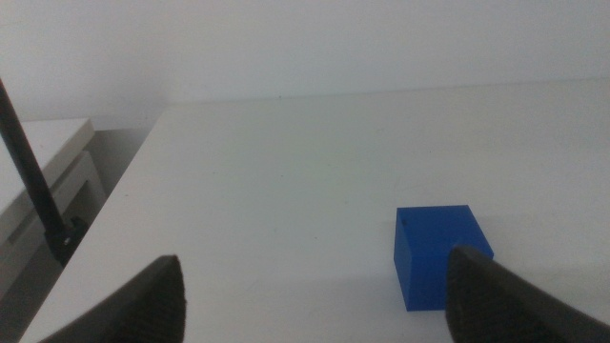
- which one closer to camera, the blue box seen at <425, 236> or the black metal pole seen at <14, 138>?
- It's the blue box.
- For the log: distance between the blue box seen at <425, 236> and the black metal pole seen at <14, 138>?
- Straight line: 38.4cm.
